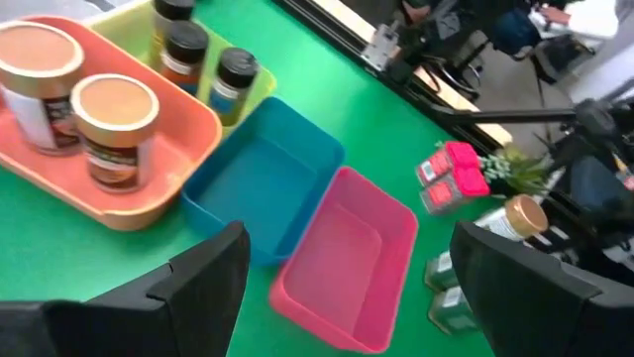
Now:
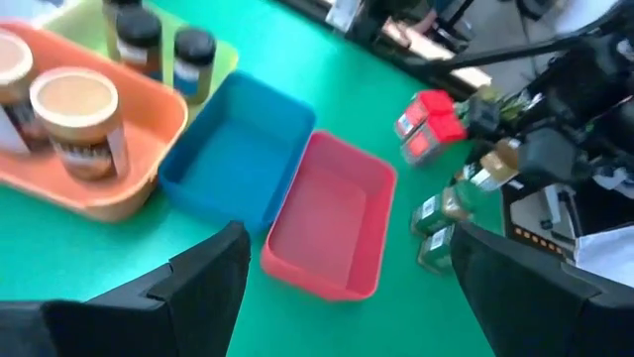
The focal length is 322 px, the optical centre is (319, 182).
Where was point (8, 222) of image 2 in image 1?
[19, 218]
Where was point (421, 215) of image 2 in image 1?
[437, 268]
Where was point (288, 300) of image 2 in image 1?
[292, 342]
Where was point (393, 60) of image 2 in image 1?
[419, 105]
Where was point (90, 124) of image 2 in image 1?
[125, 131]
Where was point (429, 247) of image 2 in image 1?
[442, 303]
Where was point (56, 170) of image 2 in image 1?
[80, 171]
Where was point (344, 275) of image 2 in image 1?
[353, 321]
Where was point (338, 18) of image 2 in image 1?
[372, 56]
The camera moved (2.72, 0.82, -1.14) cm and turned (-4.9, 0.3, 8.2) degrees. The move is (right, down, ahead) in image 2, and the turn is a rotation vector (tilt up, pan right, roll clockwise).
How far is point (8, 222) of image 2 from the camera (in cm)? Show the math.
Match in image 1: (19, 218)
Lens distortion: small
With the camera's turn undone = (19, 218) rotated by (4.9, -0.3, -8.2) degrees = (26, 233)
Parallax in x = 26 − 8 = 18 px
Pixels from centre = 26 − 319 = -293 px
Depth = (focal length × move right − pixels from centre × move ahead) / parallax = (322 × 2.72 − (-293) × (-1.14)) / 18 = (875.84 − 334.02) / 18 = 541.82 / 18 = 30.1 cm
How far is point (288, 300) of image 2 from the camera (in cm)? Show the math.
Match in image 1: (292, 342)
Lens distortion: small
With the camera's turn undone = (292, 342) rotated by (4.9, -0.3, -8.2) degrees = (312, 311)
Parallax in x = 312 − 288 = 24 px
Pixels from centre = 312 − 319 = -7 px
Depth = (focal length × move right − pixels from centre × move ahead) / parallax = (322 × 2.72 − (-7) × (-1.14)) / 24 = (875.84 − 7.98) / 24 = 867.86 / 24 = 36.2 cm
